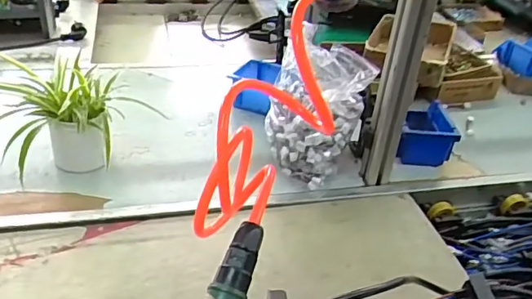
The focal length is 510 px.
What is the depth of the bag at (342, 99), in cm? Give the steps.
Edge pixels: (340, 44), (286, 174)
Actual size ≈ 23.5 cm
Apparent size = √((340 - 286)² + (174 - 44)²) = 141 px
Depth = focal length × actual size / apparent size = 510 × 23.5 / 141 = 85.0 cm
